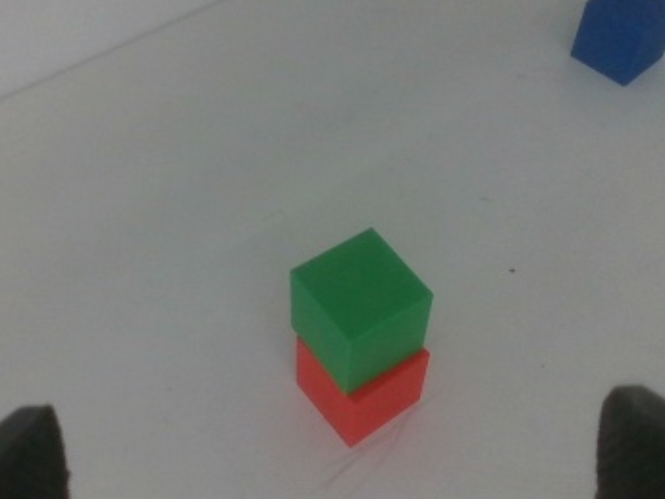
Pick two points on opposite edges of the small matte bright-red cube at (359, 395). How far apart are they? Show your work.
Actual span ≈ 6.4 cm
Edges: (301, 390), (416, 400)
Span in the image = √((416 − 301)² + (400 − 390)²) = 115 px
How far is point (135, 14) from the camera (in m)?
0.67
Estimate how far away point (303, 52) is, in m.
0.69
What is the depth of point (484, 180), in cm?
60.0
